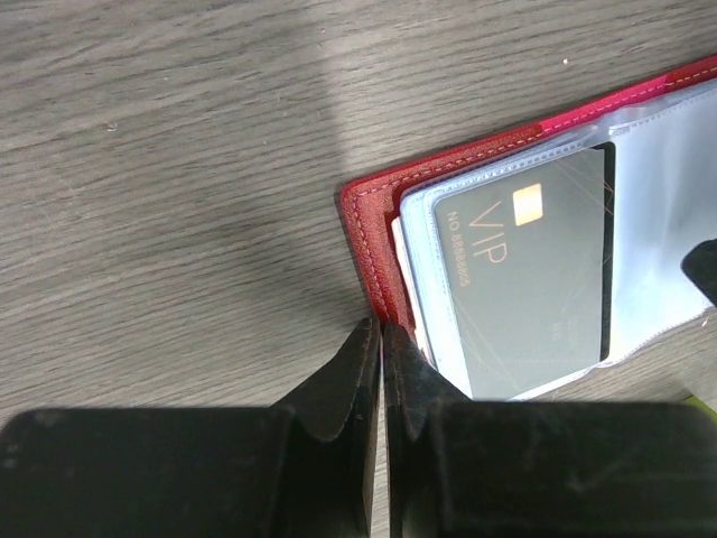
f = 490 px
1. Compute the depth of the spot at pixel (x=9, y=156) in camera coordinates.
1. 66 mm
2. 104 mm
2. 104 mm
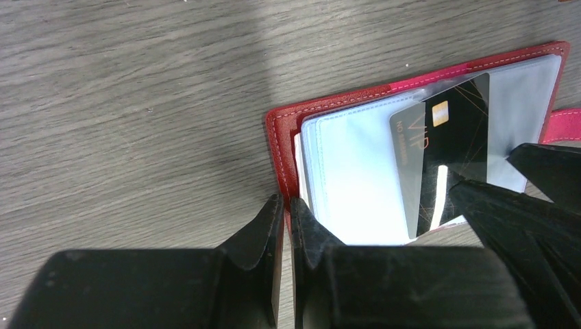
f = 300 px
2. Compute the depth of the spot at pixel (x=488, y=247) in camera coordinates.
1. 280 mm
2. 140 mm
2. 140 mm
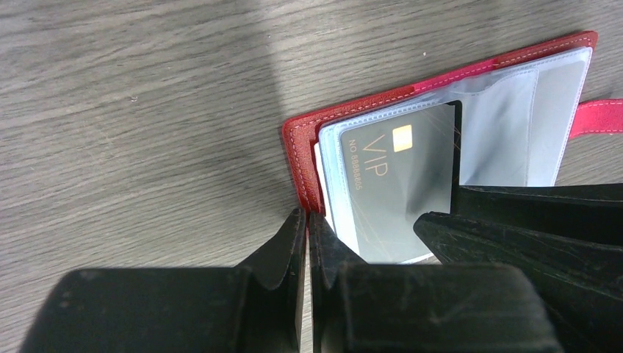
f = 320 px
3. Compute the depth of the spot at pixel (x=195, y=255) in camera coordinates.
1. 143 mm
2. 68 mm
1. 143 mm
